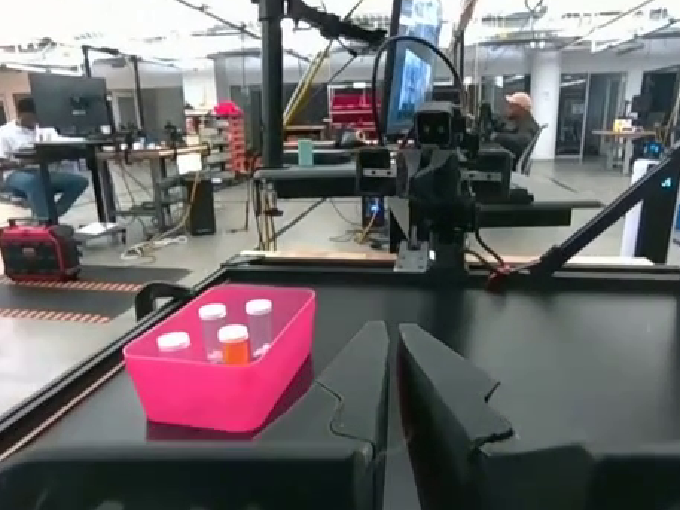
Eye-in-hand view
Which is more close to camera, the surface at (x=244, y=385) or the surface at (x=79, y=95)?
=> The surface at (x=244, y=385)
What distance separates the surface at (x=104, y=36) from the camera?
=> About 418 cm
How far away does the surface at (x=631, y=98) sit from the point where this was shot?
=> About 384 cm
